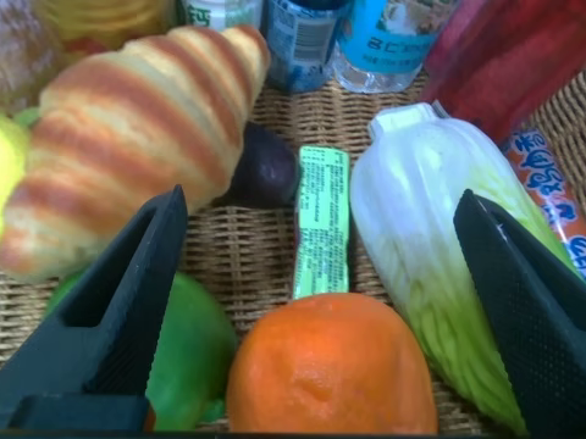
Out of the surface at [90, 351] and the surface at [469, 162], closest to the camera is the surface at [90, 351].
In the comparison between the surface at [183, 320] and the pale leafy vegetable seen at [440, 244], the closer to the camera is the surface at [183, 320].
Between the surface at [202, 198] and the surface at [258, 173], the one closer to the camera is the surface at [202, 198].
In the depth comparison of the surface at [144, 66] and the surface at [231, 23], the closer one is the surface at [144, 66].
